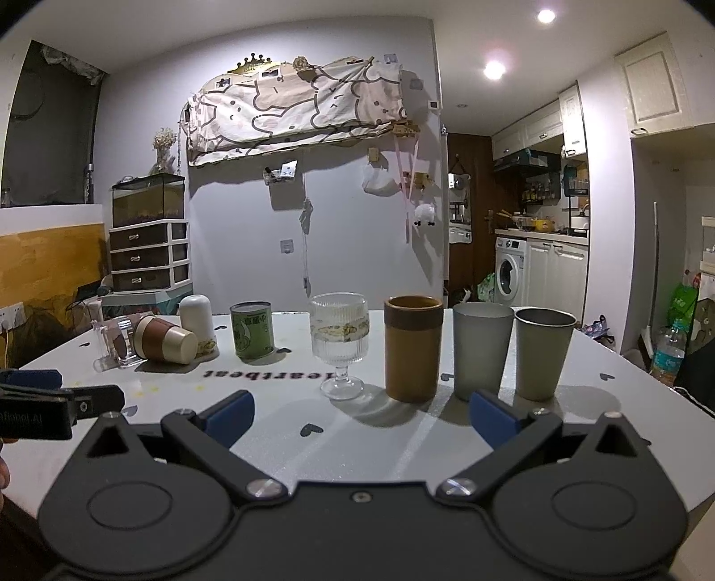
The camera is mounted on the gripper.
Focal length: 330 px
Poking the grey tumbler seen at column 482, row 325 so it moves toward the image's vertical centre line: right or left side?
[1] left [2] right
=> 2
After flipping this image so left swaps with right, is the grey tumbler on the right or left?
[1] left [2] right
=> 1
